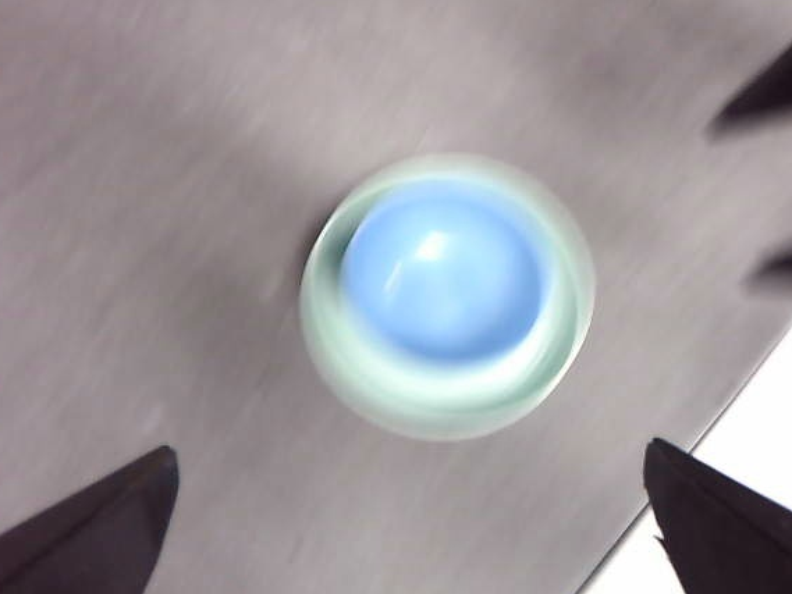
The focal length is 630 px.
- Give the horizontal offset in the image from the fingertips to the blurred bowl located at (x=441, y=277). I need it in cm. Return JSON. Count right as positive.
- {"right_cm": 2.0}
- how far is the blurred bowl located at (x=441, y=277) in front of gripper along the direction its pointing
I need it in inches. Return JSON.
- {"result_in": 13.6}
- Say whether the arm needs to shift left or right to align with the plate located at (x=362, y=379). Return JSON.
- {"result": "left"}
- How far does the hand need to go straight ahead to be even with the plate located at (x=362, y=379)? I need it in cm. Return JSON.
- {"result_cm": 30.0}
